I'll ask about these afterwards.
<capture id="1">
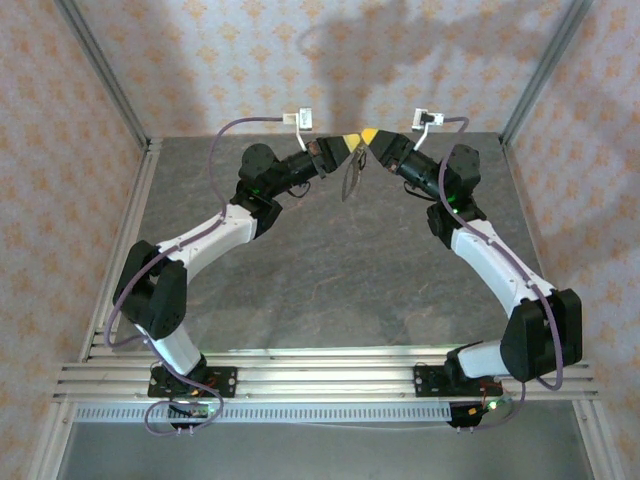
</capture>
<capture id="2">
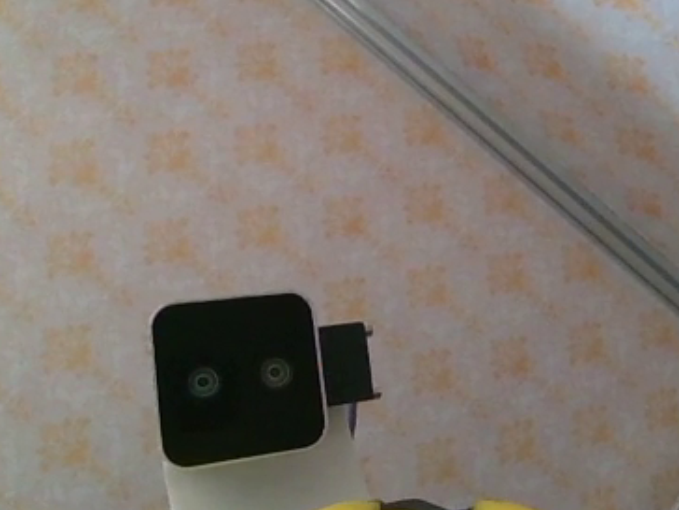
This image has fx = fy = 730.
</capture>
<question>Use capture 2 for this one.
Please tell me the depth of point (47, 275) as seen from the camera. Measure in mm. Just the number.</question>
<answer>767</answer>
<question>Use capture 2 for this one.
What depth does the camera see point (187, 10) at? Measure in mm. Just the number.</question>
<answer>828</answer>
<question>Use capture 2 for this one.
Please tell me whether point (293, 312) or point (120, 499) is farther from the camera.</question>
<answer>point (120, 499)</answer>
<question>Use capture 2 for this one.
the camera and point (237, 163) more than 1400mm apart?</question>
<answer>no</answer>
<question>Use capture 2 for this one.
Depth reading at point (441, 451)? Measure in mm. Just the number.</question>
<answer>786</answer>
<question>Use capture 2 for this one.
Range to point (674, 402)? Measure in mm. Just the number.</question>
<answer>826</answer>
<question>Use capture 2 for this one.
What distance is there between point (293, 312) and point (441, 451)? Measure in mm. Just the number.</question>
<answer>634</answer>
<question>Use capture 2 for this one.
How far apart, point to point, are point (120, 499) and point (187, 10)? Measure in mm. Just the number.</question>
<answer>518</answer>
